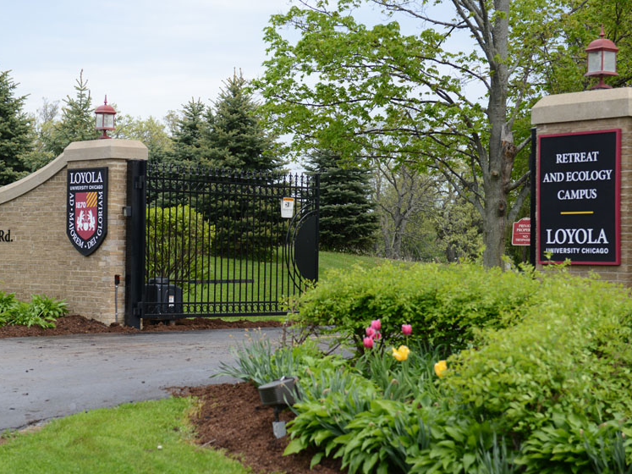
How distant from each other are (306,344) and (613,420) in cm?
274

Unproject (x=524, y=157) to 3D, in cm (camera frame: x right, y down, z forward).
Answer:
(565, -218, 1959)

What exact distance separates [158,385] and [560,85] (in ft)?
45.3

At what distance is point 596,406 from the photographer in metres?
4.15

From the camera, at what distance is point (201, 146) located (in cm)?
2532

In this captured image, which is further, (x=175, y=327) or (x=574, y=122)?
(x=175, y=327)

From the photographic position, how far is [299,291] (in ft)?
44.8

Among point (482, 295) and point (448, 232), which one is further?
point (448, 232)

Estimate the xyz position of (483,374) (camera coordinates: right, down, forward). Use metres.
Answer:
(0.95, 0.78, 4.09)

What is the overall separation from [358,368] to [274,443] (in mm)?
1149

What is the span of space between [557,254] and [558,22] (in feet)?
32.1

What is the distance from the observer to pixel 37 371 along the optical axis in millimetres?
7741

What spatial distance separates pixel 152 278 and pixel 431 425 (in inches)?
342

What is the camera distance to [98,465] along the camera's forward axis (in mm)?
4549

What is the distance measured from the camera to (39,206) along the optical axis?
486 inches

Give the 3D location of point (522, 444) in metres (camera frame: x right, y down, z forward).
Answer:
(1.13, 1.14, 3.95)

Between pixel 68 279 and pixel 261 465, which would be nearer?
pixel 261 465

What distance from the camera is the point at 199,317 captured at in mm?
13001

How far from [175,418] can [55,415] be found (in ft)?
3.57

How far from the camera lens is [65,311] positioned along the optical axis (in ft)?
38.8

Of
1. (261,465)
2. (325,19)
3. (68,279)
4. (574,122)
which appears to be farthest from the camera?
(325,19)

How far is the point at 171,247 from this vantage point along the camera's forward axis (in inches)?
522

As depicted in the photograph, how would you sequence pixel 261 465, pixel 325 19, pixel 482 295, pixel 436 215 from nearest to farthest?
pixel 261 465 < pixel 482 295 < pixel 325 19 < pixel 436 215
